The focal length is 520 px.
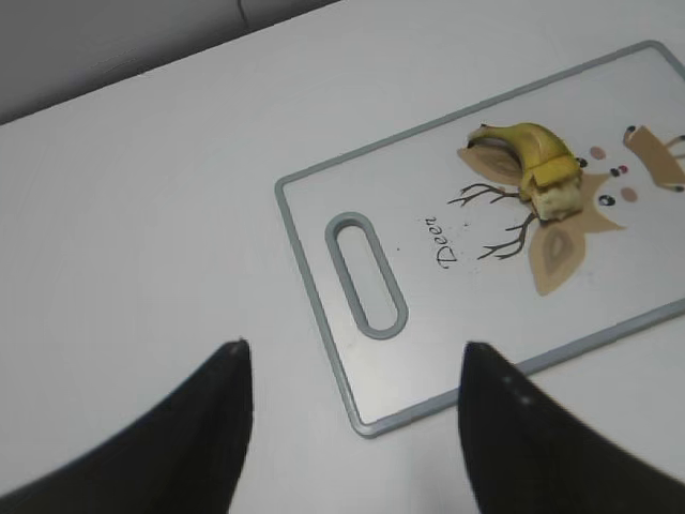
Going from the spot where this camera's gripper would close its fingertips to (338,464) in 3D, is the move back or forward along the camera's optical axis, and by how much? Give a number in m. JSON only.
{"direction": "forward", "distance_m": 0.238}

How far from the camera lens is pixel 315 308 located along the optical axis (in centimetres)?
40.6

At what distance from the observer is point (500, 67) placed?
0.482 m

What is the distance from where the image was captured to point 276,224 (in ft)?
1.473

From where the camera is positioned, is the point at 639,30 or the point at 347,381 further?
the point at 639,30

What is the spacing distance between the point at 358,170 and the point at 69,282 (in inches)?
10.55

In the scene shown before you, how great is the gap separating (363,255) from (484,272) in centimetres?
9.4

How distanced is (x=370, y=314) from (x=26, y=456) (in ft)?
0.919

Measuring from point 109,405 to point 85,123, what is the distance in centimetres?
29.2

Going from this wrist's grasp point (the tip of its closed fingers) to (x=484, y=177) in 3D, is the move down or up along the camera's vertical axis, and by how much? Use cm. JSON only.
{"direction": "up", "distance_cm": 8.5}

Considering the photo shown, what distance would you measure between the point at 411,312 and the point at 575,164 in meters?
0.169

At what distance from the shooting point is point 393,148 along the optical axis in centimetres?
46.1

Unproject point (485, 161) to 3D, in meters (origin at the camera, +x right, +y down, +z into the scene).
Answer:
(0.117, -0.067, 0.439)

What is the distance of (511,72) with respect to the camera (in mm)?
477

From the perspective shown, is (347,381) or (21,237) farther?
(21,237)

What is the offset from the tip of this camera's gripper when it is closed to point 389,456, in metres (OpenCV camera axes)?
(0.027, 0.112, 0.235)

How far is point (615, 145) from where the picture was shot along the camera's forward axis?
0.427 meters

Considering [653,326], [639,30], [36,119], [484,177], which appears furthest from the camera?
[36,119]

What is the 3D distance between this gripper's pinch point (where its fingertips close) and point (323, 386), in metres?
0.272

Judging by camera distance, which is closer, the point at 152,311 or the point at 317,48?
the point at 152,311

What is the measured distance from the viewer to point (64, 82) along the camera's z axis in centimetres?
57.5

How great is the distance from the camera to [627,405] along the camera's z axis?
1.131 ft

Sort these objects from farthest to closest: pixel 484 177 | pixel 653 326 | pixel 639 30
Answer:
pixel 639 30, pixel 484 177, pixel 653 326

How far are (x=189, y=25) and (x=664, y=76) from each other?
46.2 cm

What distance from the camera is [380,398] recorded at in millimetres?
369

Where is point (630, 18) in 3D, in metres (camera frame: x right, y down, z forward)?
(0.260, -0.202, 0.482)

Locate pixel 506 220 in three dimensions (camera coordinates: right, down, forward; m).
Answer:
(0.127, -0.017, 0.412)
